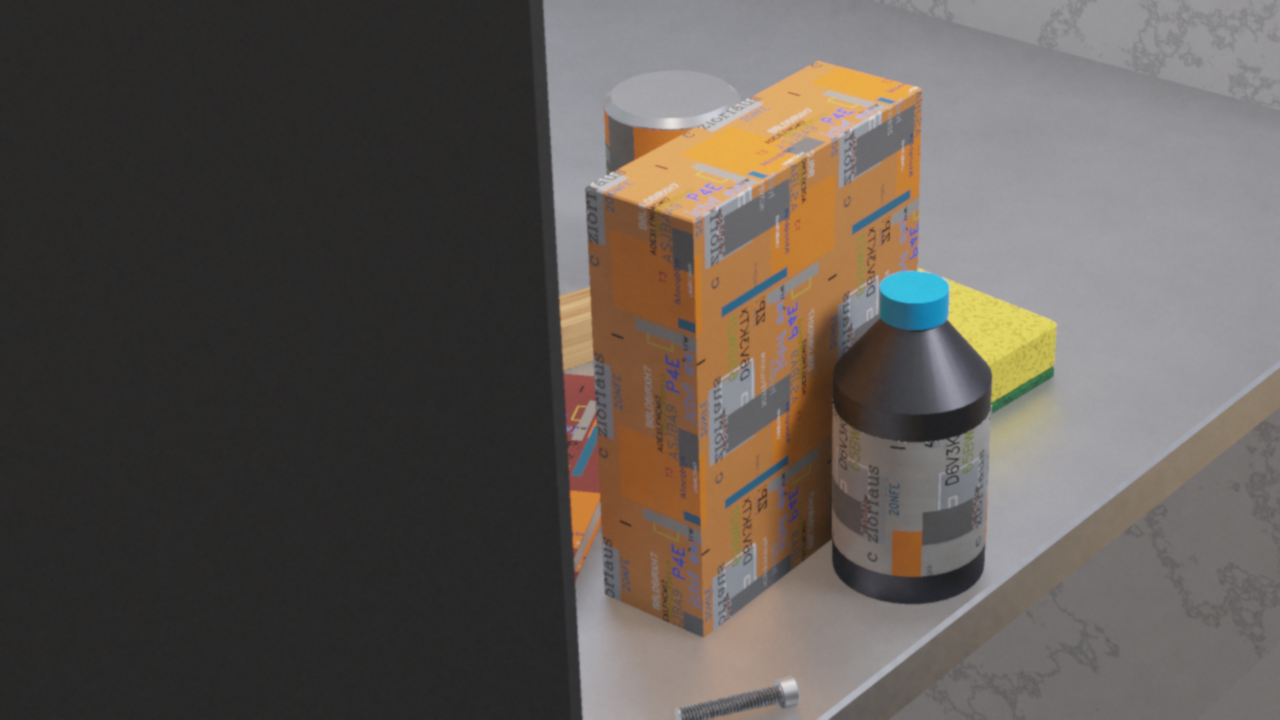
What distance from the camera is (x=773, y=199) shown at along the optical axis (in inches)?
40.31

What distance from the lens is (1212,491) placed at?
5.621 feet

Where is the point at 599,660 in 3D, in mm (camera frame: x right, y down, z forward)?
(-18, 130, 1071)

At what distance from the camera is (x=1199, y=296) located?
1344 mm

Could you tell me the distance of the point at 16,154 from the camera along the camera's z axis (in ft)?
2.290

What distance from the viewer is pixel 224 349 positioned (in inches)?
27.66

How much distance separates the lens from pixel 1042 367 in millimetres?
1260

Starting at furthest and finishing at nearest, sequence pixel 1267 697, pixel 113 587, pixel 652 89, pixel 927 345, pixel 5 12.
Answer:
pixel 652 89 > pixel 927 345 > pixel 113 587 > pixel 5 12 > pixel 1267 697

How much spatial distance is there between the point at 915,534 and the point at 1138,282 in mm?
340

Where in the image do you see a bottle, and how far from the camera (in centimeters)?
[910, 450], 106.1 centimeters

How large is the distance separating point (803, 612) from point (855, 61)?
2.095 feet

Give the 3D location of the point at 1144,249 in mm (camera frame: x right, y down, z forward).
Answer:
(285, -62, 1396)

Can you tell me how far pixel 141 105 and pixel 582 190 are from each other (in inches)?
32.39

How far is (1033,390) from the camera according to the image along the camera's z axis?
1.262 metres

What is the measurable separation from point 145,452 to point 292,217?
4.14 inches

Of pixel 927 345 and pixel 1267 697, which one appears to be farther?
pixel 927 345

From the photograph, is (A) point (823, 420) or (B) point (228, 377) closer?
(B) point (228, 377)

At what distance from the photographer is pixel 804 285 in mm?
1063
